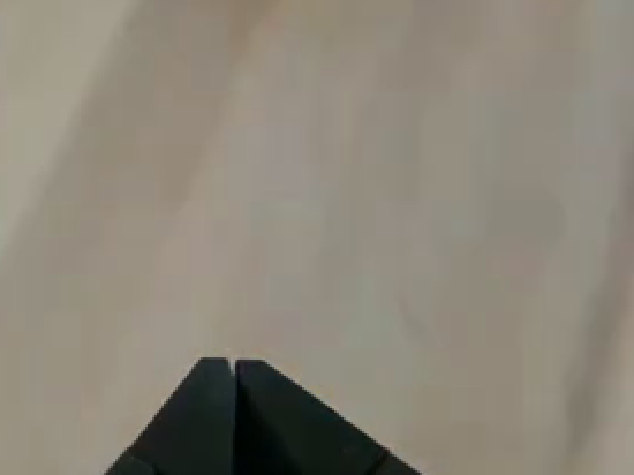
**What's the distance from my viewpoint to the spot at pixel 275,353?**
approximately 24.1 cm

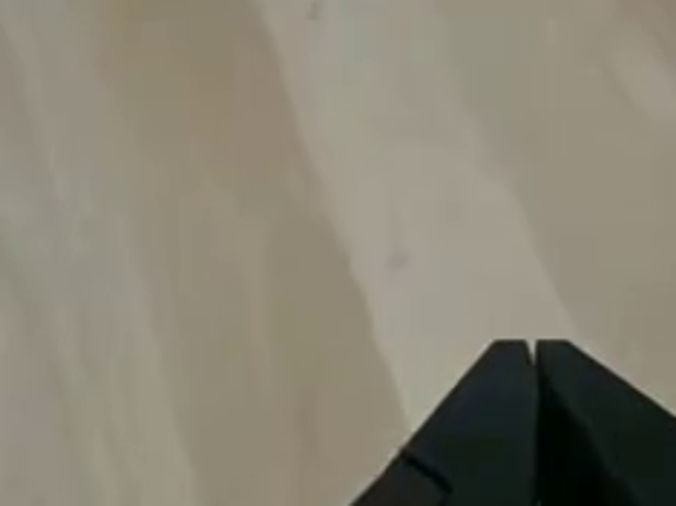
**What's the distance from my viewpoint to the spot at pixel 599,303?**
approximately 22.2 cm

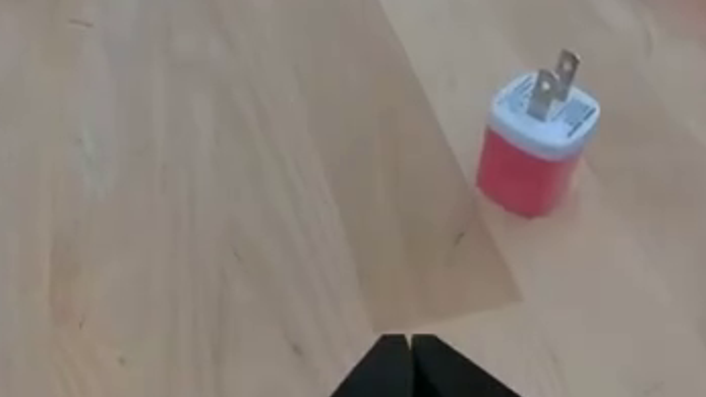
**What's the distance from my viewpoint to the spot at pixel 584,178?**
approximately 23.5 cm

